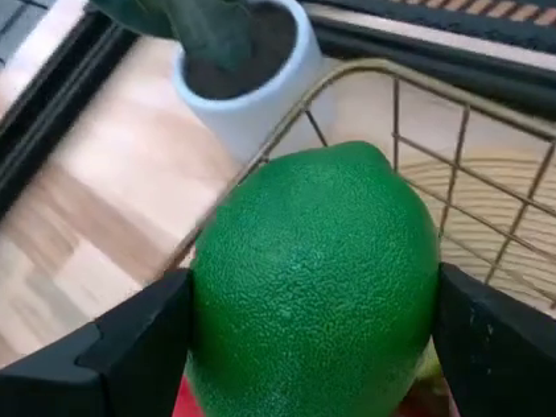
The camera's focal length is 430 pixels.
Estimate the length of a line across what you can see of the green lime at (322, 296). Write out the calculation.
Actual span ≈ 5.4 cm
Opposite edges: (193, 289), (435, 303)
Apparent span = √((435 − 193)² + (303 − 289)²) = 242 px
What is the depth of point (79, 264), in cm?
34.9
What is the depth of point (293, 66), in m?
0.243
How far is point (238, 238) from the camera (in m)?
0.095
